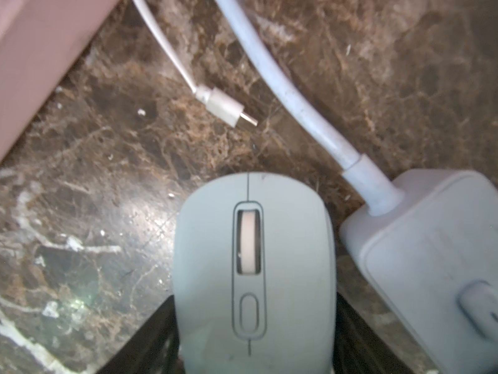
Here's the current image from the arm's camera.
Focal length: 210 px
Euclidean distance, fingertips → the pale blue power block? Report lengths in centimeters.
7.1
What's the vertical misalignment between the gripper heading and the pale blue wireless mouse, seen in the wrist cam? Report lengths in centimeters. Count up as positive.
+3.8
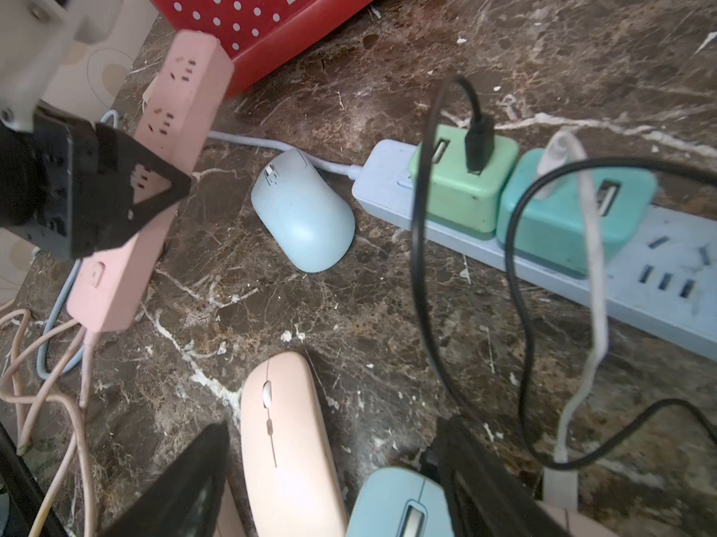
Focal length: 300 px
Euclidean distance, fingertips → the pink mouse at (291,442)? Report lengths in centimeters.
9.5
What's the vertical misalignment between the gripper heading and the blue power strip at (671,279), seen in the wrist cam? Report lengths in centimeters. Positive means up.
+2.9
